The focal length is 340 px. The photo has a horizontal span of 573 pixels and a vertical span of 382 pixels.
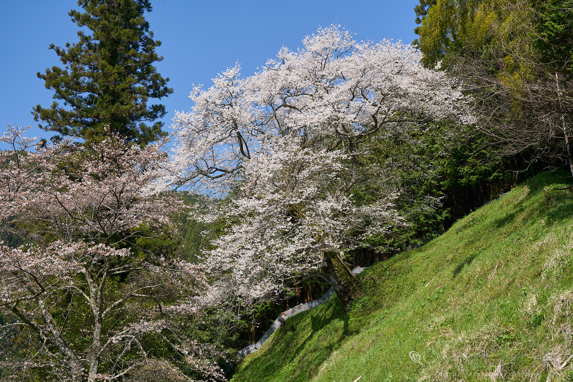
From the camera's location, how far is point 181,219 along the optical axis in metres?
74.6

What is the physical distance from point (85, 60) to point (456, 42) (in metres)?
23.0

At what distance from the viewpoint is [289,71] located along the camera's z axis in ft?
45.6

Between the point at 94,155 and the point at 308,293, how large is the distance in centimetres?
1459

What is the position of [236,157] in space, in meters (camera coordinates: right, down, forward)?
(-2.08, -1.39, 14.13)

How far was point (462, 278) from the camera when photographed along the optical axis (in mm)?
7488

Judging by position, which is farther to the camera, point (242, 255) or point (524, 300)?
point (242, 255)

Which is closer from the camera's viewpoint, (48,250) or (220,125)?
(48,250)

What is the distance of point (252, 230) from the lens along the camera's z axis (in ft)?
36.4

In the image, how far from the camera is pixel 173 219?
1922 centimetres

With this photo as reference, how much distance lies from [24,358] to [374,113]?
12622mm

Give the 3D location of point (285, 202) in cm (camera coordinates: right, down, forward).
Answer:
(-5, 35, 1071)

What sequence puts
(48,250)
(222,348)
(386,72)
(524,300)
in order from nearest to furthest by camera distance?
(524,300)
(48,250)
(386,72)
(222,348)

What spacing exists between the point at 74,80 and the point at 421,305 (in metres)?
24.1

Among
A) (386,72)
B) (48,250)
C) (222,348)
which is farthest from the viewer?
(222,348)

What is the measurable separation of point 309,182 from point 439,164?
7.84m

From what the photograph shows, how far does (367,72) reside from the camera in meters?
13.0

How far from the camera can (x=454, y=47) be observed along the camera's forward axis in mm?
17453

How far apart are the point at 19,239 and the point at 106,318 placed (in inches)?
160

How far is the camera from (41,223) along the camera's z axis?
29.8ft

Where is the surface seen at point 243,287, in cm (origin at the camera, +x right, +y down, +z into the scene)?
(-138, 313, 1097)

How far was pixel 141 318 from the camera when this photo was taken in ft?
35.3

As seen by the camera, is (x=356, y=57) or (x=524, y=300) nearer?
(x=524, y=300)
